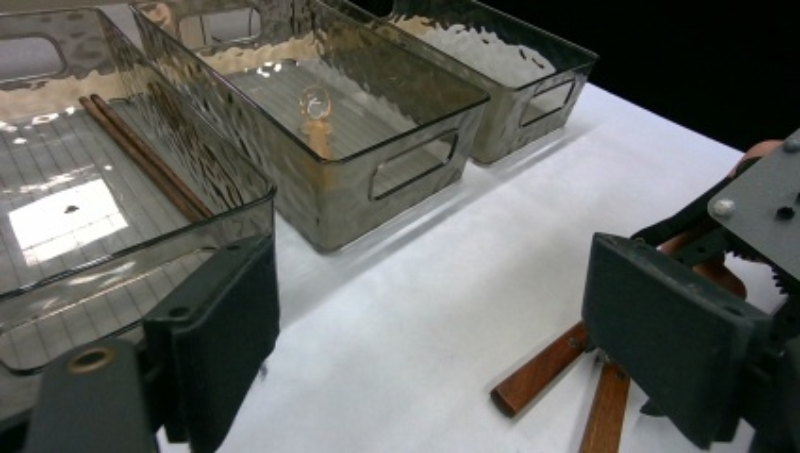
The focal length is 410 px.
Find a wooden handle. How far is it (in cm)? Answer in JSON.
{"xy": [606, 416], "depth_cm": 20.9}
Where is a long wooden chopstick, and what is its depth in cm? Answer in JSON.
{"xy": [193, 208], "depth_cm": 27.5}
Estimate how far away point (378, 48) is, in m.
0.361
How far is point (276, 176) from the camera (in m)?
0.266
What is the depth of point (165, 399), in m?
0.064
